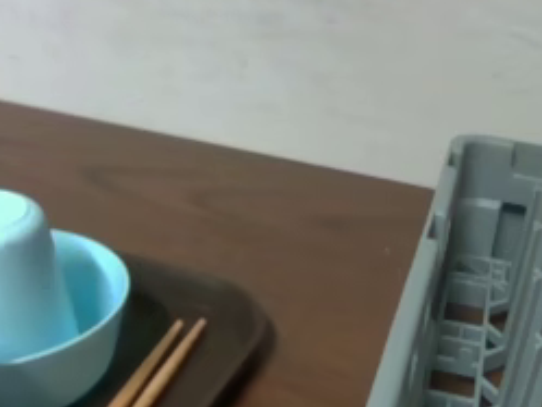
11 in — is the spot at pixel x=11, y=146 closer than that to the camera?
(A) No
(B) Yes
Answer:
(A)
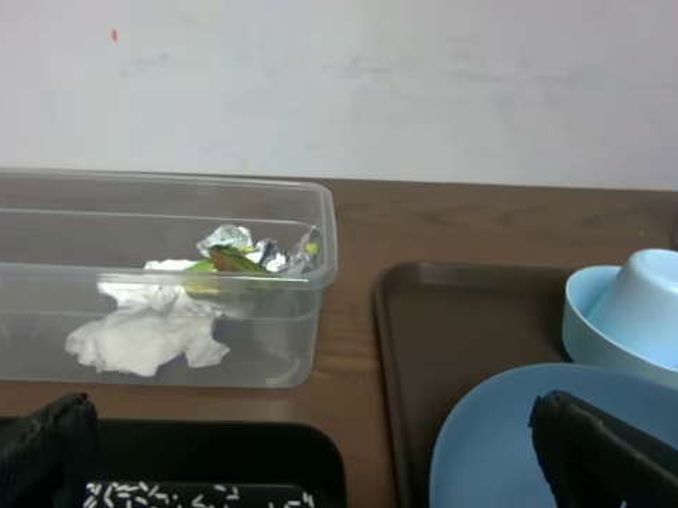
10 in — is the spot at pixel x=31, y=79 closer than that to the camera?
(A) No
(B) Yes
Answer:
(A)
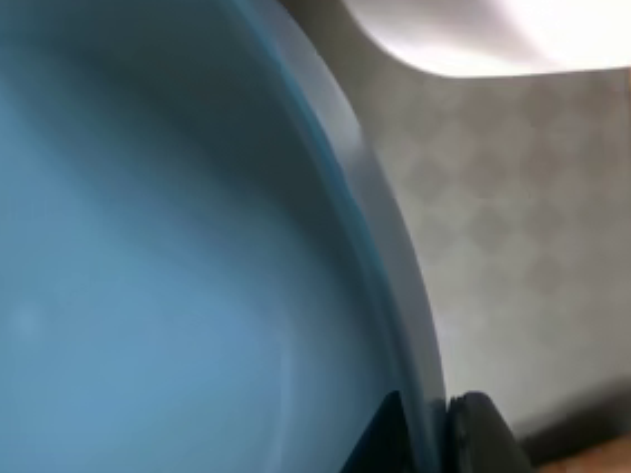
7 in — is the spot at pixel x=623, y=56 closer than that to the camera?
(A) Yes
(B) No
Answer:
(A)
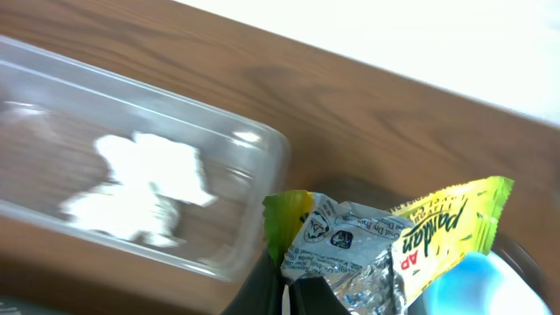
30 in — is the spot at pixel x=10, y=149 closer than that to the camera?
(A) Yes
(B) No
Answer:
(A)
